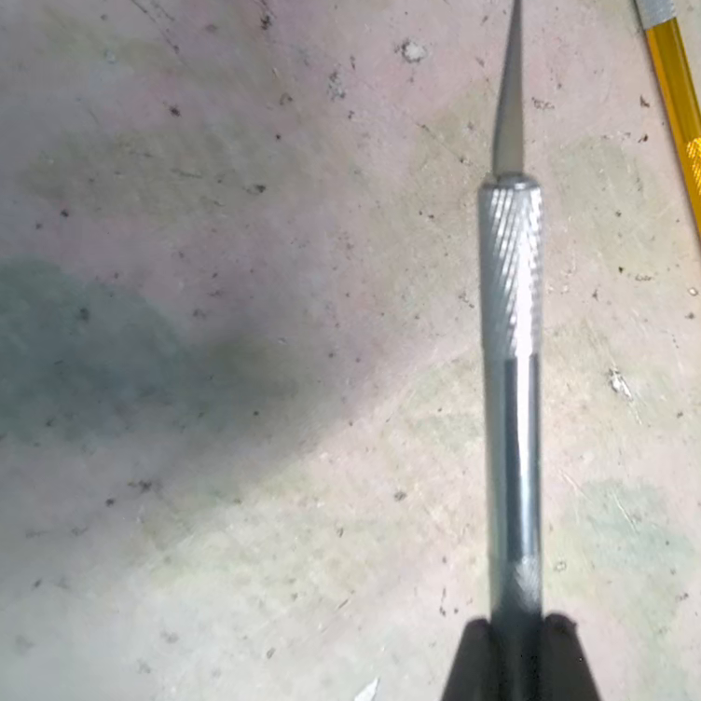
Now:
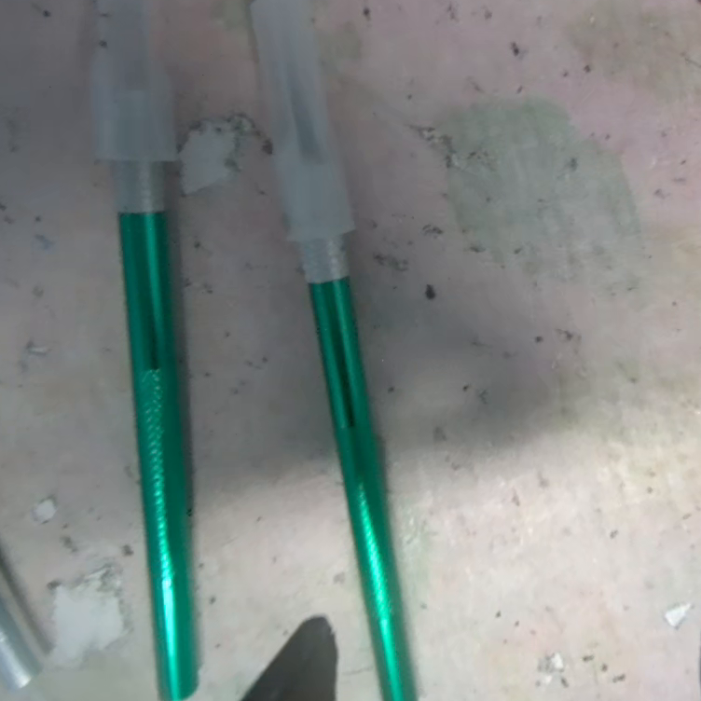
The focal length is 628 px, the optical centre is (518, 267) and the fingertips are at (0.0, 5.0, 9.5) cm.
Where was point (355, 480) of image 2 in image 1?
out of view
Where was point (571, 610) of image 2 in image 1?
out of view
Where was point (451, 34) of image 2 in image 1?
out of view
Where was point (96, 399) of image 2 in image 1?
out of view
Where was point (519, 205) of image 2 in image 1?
[32, 376]
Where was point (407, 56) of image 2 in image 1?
out of view
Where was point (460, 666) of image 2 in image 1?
out of view
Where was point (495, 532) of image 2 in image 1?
out of view
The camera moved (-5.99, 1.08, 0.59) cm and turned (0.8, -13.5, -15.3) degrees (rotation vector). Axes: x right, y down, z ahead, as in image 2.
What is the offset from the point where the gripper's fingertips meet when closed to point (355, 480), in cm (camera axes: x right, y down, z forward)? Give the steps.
In image 1: out of view, so can't triangulate
Depth by eye ≈ 12.1 cm
Right of the camera ≈ -3.1 cm
Down from the camera ≈ 3.8 cm
From the fingertips = (right, down, depth) - fingertips = (-3.1, 3.8, 12.1) - (0.0, 5.0, 9.5) = (-3.1, -1.2, 2.6) cm
Is that point where the fingertips would close? no
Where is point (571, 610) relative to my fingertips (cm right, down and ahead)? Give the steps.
In image 1: out of view, so can't triangulate
Depth by eye ≈ 13.8 cm
Right of the camera ≈ 1.2 cm
Down from the camera ≈ 7.0 cm
From the fingertips = (right, down, depth) - fingertips = (1.2, 7.0, 13.8) - (0.0, 5.0, 9.5) = (1.2, 2.0, 4.3) cm
Is that point where the fingertips would close? no
